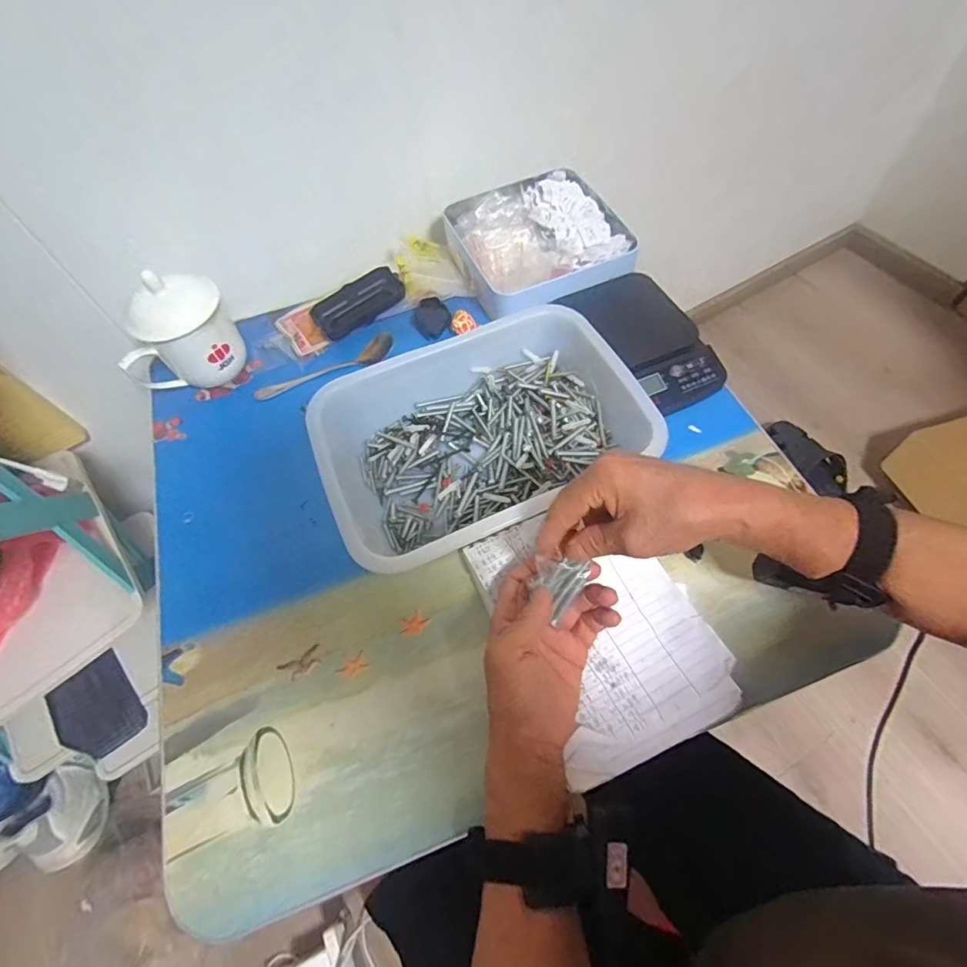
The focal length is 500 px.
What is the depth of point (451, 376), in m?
0.44
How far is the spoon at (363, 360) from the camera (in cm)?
55.9
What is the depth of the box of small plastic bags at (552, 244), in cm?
60.8
